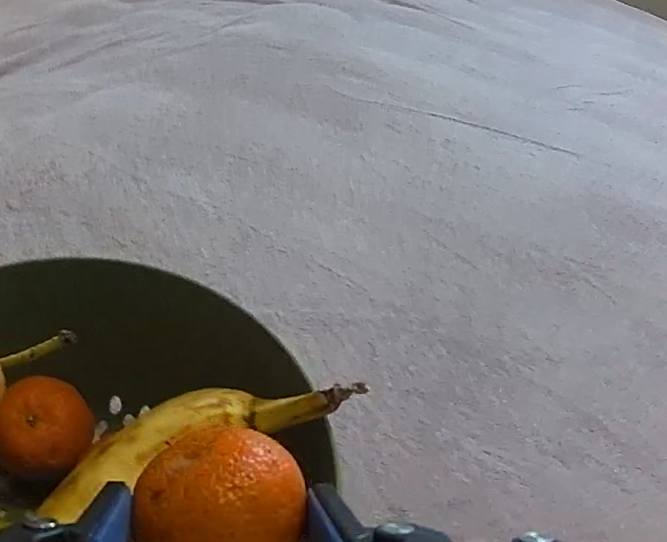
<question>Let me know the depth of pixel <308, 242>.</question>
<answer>40.3 centimetres</answer>
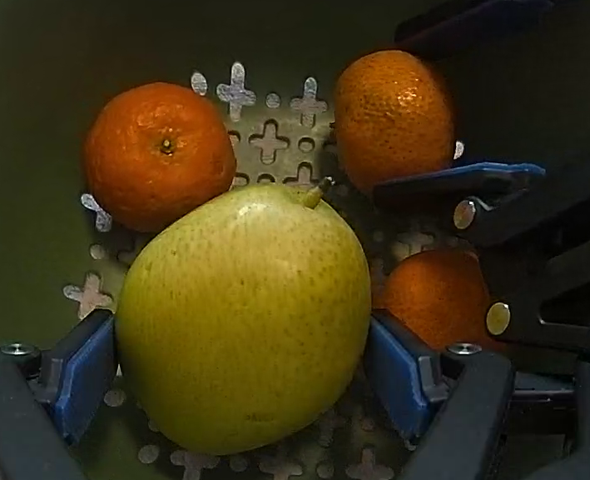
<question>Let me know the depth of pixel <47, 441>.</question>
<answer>7.4 centimetres</answer>
